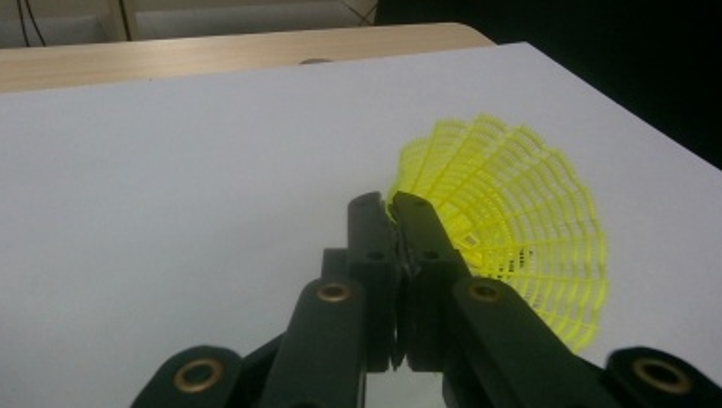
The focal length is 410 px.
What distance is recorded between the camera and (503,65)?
420 mm

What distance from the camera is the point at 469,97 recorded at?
1.182 feet

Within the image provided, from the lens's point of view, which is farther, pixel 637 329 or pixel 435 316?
pixel 637 329

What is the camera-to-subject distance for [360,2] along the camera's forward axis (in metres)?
2.004

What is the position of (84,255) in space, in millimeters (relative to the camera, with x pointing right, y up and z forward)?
(-129, -24, 184)

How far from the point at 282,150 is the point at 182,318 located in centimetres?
12.6

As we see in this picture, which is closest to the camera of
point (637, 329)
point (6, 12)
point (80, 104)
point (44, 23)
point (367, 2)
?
point (637, 329)

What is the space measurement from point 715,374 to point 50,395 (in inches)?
11.73

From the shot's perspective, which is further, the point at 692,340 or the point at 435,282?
the point at 692,340

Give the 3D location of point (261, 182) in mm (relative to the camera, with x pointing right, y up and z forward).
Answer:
(-59, 13, 239)

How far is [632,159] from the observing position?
34.3 centimetres

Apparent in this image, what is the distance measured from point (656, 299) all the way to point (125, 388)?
0.895 ft

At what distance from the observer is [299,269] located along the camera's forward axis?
0.665ft

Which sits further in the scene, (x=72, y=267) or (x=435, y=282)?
(x=72, y=267)

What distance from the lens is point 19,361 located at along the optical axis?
14.9 centimetres

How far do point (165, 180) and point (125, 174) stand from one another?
2.2 cm

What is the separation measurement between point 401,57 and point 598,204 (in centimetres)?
21.1

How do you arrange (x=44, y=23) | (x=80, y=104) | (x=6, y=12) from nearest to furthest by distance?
(x=80, y=104) < (x=6, y=12) < (x=44, y=23)

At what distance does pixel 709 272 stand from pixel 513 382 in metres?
0.293

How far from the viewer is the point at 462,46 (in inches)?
19.31

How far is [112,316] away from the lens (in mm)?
167

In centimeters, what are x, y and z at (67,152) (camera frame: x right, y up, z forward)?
(-16.8, 3.0, 22.5)

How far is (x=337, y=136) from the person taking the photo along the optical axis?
0.931 ft
